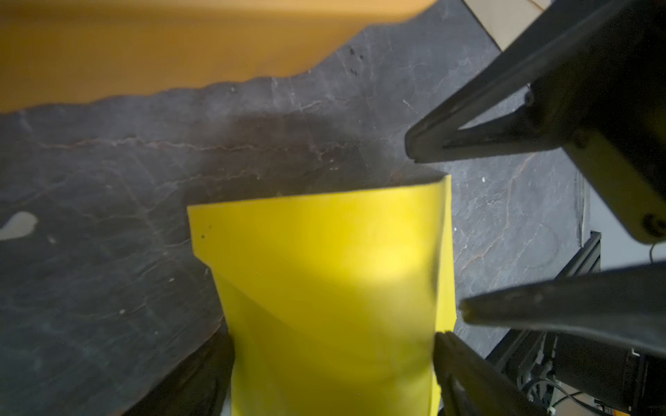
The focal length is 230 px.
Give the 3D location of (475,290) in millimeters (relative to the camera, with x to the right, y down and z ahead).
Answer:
(124, 65, 199)

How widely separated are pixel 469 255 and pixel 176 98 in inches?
8.37

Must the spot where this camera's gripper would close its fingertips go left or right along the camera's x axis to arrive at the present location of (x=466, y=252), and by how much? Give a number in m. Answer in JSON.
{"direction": "right", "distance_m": 0.110}

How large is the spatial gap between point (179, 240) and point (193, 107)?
0.149ft

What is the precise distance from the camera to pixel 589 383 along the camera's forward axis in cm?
25.2

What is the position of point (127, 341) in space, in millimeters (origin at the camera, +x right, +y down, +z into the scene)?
(-68, 42, 78)

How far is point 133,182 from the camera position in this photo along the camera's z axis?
0.253 ft

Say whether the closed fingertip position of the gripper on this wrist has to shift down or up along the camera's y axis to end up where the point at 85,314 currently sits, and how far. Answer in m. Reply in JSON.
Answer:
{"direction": "up", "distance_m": 0.020}

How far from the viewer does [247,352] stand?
0.087 meters

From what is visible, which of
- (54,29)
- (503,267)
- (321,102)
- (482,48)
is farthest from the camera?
(503,267)

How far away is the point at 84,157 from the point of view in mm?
71

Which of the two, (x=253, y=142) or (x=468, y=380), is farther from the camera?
(x=253, y=142)

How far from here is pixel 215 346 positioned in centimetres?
8.4

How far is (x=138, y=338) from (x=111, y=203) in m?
0.044

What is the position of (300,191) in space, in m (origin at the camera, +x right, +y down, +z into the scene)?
(-0.014, -0.008, 0.109)

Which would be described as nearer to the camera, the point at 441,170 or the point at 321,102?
the point at 321,102

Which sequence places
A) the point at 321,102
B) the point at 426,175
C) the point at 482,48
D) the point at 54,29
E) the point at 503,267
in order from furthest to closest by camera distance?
the point at 503,267, the point at 482,48, the point at 426,175, the point at 321,102, the point at 54,29

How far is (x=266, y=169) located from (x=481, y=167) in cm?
18.2

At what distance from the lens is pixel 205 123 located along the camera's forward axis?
8.7cm

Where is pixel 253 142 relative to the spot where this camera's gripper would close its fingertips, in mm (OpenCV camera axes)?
(-32, -77, 2)

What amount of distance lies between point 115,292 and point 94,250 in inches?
0.56

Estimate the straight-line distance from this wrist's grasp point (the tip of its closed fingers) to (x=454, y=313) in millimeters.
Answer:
132

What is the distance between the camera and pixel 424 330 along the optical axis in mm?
96

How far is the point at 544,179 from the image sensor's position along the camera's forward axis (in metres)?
0.271

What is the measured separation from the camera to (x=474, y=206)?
0.192m

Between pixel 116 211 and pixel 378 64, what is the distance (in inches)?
5.31

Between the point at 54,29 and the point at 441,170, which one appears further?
the point at 441,170
